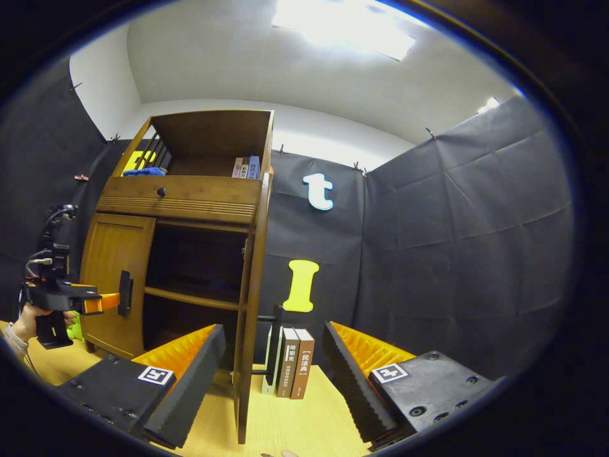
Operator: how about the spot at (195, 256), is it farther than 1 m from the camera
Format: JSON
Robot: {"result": false}
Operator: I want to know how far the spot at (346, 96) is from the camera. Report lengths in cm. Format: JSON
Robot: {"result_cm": 188.3}
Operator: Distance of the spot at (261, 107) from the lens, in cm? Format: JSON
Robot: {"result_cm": 195.3}
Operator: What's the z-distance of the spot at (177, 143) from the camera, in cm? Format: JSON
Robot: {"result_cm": 85.5}
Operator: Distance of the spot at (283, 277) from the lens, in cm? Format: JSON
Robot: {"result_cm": 104.3}
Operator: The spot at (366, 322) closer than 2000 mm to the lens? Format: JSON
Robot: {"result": true}
